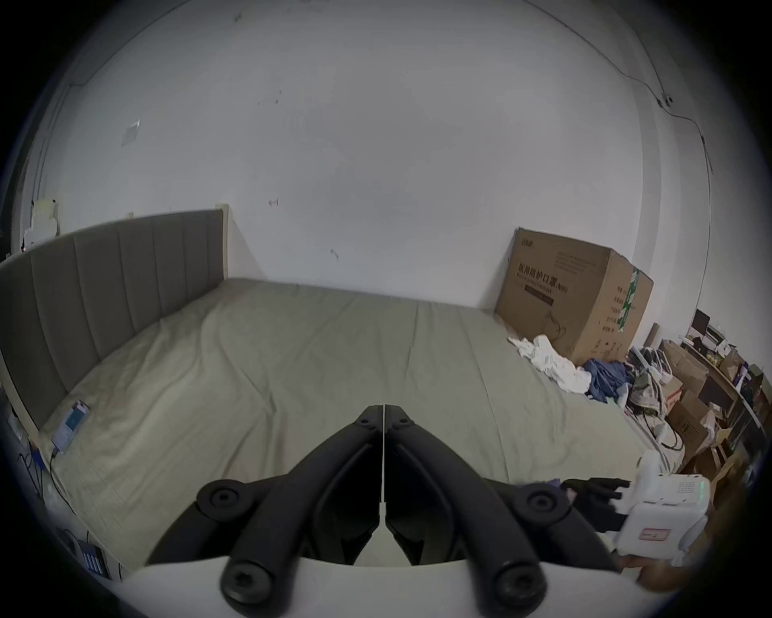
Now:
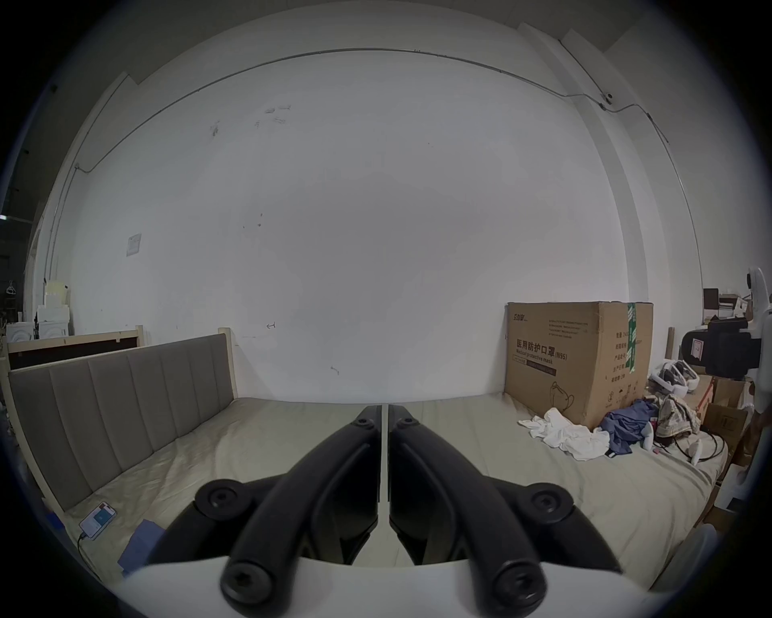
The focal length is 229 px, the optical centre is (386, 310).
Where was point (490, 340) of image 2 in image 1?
[494, 257]
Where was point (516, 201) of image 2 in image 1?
[550, 138]
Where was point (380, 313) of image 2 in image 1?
[392, 202]
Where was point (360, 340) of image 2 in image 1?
[367, 225]
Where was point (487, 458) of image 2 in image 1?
[479, 361]
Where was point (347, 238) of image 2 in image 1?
[371, 122]
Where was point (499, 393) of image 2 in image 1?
[491, 311]
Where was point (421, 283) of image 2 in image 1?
[439, 181]
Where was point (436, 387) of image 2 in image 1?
[432, 289]
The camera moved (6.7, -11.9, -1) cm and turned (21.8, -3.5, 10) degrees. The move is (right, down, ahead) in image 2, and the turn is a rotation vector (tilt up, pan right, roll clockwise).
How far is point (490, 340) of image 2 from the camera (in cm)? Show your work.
Same point in image 1: (494, 257)
Lens distortion: too large to triangulate
Depth ≈ 115.2 cm
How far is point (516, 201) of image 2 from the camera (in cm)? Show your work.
Same point in image 1: (550, 138)
Lens distortion: too large to triangulate
Depth ≈ 114.7 cm
